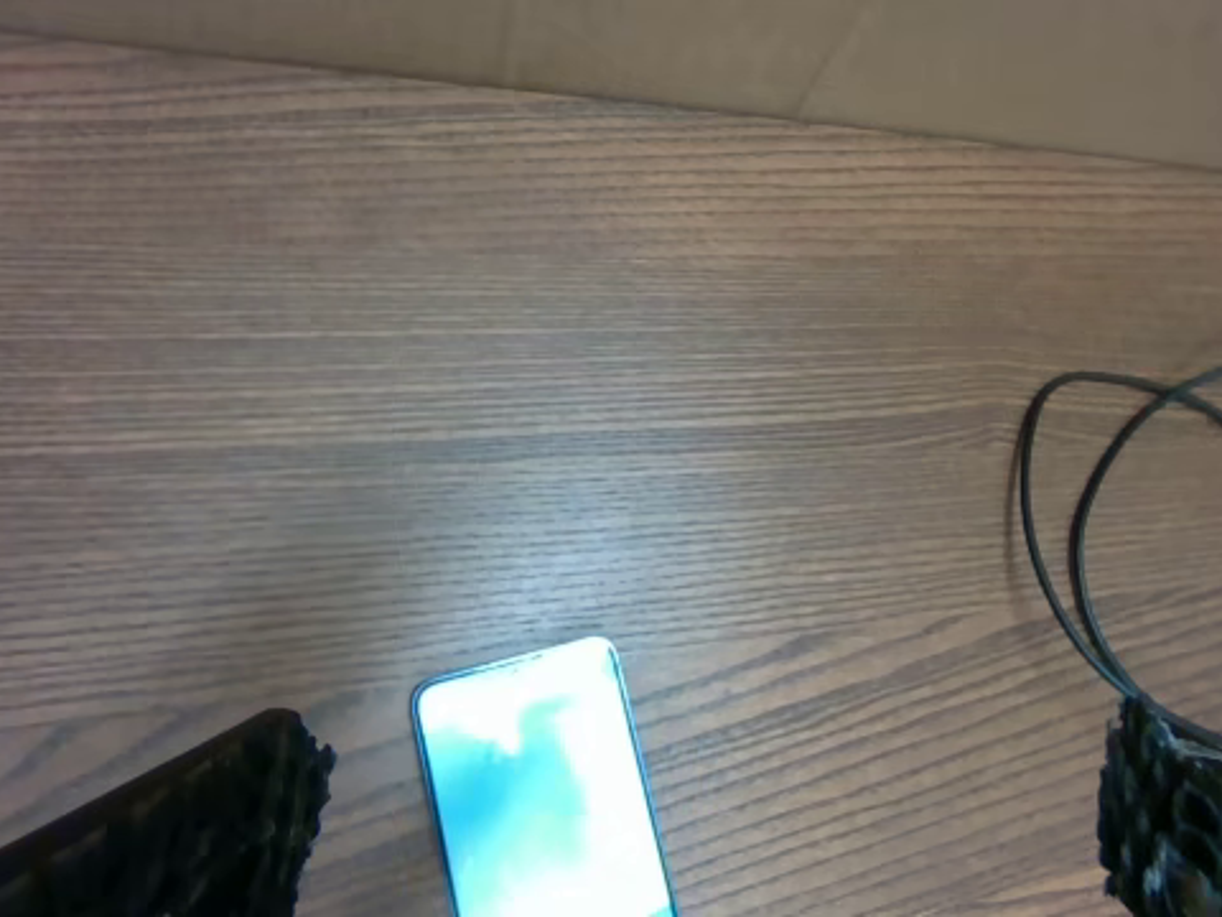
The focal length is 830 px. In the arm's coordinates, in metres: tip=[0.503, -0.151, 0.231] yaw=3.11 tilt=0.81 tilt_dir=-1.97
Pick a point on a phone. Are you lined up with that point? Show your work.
Phone: pixel (528, 742)
Where the gripper would land, going straight down: (498, 716)
Offset right in the image: about 0.010 m
Offset up in the image: about -0.010 m
Image right, in the arm's axes = (cos(yaw), sin(yaw)) = (cos(3.11), sin(3.11)) = (-1.000, 0.032)
Image up, in the arm's axes = (-sin(yaw), cos(yaw)) = (-0.032, -1.000)
Move = offset right * image right + offset up * image up = 0.010 * (-1.000, 0.032) + (-0.010) * (-0.032, -1.000) = (-0.010, 0.010) m
Target = tip + move = (0.503, -0.151) + (-0.010, 0.010) = (0.493, -0.141) m
Distance to move = sqrt((-0.010)^2 + 0.010^2) = 0.014 m
Lined up (within 0.02 m)? 0.014 < 0.02, so yes
